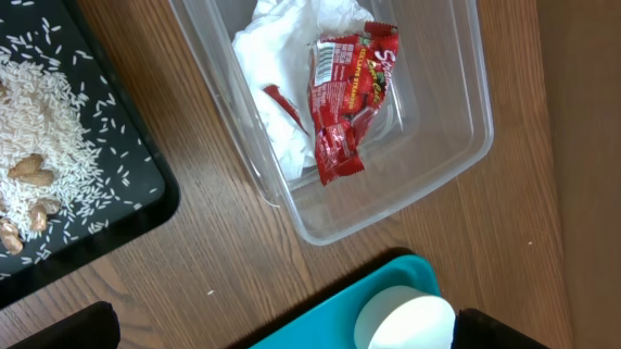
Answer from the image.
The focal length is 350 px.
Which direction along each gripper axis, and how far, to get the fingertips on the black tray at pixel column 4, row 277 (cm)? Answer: left 22.2 cm / down 10.5 cm / forward 14.7 cm
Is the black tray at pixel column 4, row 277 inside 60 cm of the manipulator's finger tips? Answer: yep
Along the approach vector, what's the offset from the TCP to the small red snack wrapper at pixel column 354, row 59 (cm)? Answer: 21.6 cm
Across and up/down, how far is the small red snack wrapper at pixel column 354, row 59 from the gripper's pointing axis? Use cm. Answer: right 5.1 cm / up 4.9 cm
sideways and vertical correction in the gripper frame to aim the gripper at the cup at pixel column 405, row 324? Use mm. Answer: right 129 mm / down 221 mm
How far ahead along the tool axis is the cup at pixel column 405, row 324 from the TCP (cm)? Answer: 21.3 cm
